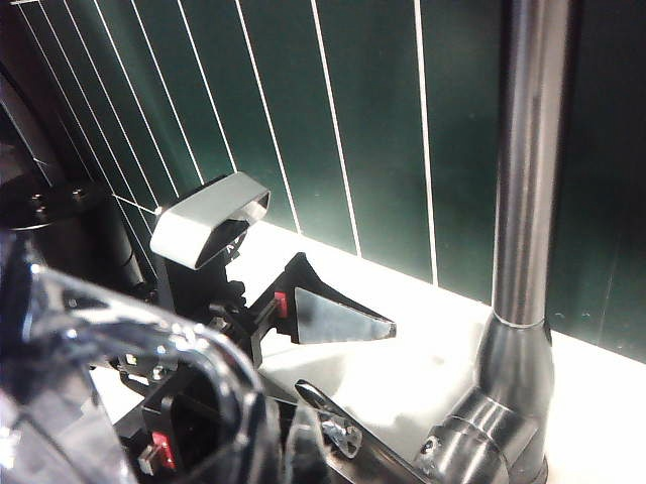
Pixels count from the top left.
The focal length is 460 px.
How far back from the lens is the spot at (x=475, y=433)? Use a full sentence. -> The camera sees the spot at (x=475, y=433) at a depth of 234 millimeters.
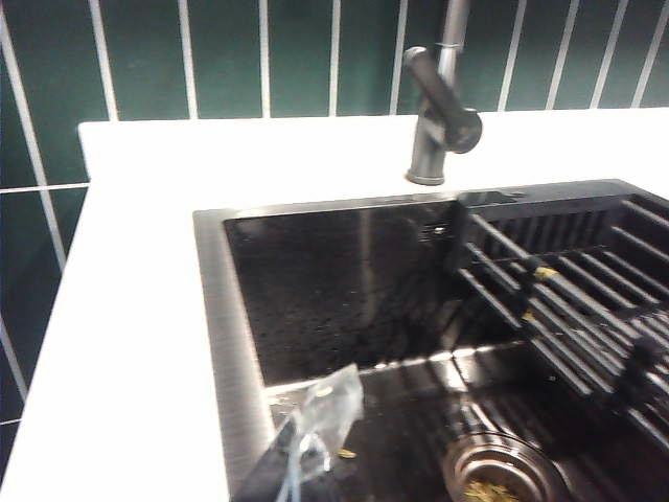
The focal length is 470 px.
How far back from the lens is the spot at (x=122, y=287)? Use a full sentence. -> The camera sees the spot at (x=122, y=287) at a depth of 320 millimeters.
